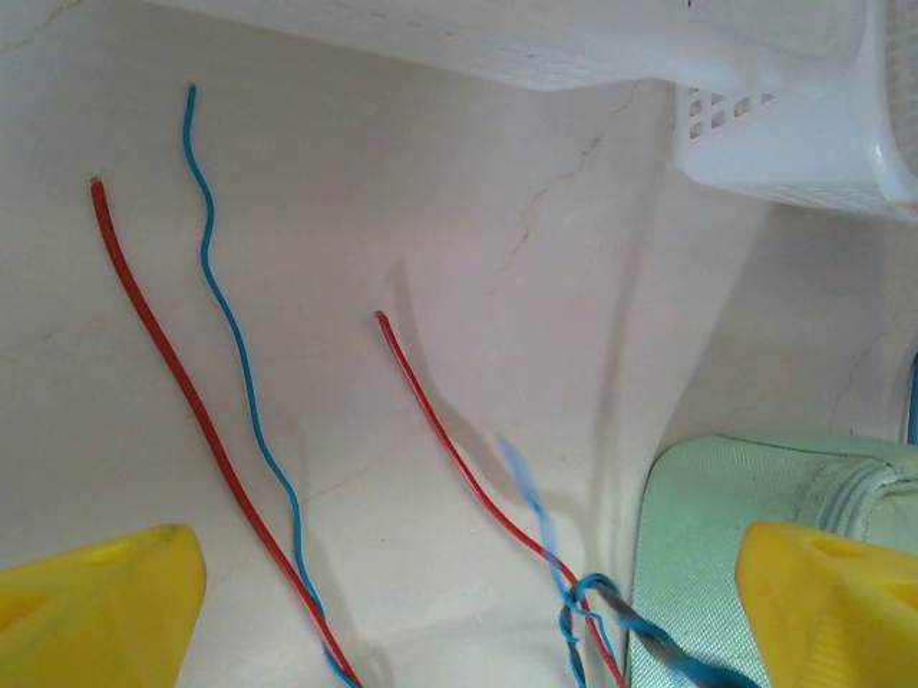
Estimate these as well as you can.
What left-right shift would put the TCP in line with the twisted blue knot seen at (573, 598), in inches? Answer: right by 1.8
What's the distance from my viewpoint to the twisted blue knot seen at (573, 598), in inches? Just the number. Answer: 9.6
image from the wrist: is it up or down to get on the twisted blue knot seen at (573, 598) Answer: down
